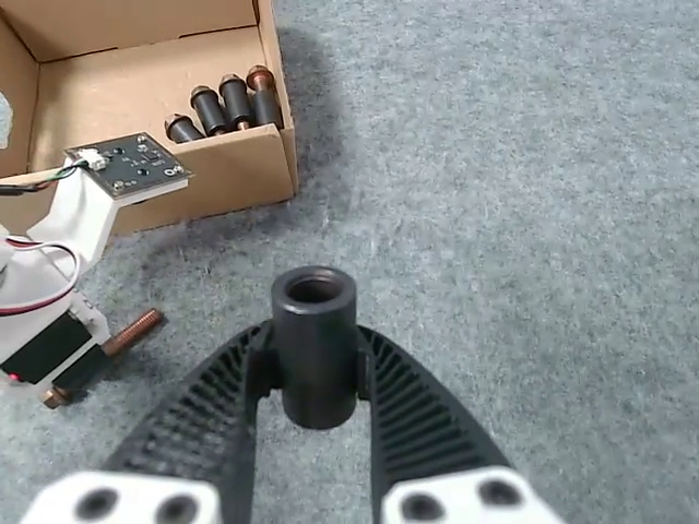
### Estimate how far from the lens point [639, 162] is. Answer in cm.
30.7 centimetres

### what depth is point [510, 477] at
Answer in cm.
8.0 centimetres

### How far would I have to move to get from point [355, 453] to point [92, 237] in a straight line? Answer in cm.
16.0 centimetres

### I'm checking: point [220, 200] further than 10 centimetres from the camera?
yes

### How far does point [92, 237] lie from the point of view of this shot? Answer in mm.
217 millimetres

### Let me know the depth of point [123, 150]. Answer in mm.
235 millimetres

